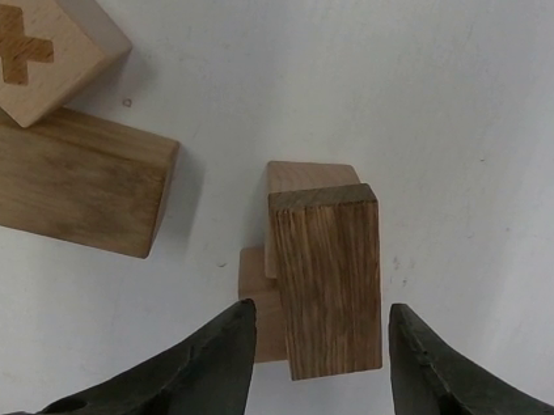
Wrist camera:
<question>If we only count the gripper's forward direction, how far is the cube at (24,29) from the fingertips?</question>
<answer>3.6 cm.</answer>
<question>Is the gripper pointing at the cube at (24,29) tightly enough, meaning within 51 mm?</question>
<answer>No.</answer>
